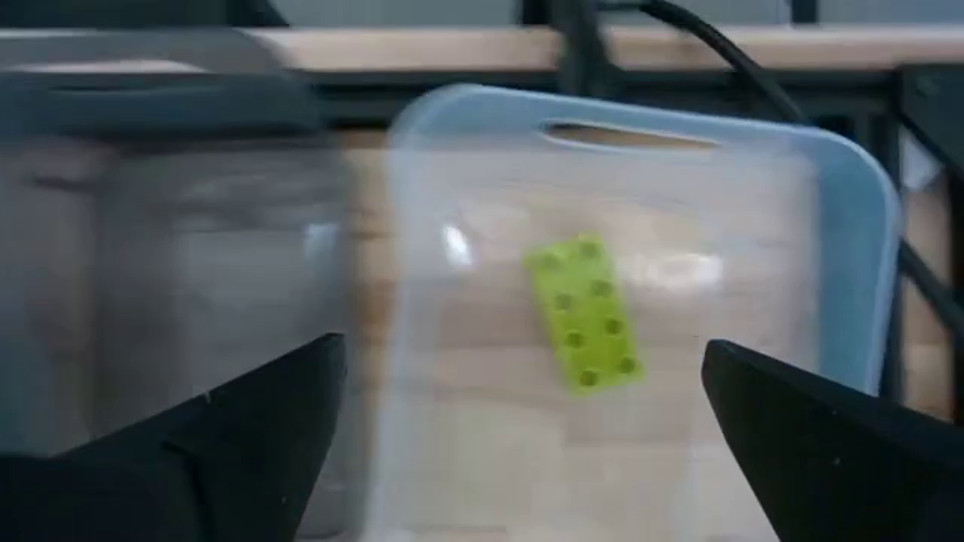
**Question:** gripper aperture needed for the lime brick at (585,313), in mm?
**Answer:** 34 mm.

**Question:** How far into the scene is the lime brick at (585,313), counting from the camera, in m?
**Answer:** 0.202 m.

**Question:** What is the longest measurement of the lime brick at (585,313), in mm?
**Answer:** 64 mm.

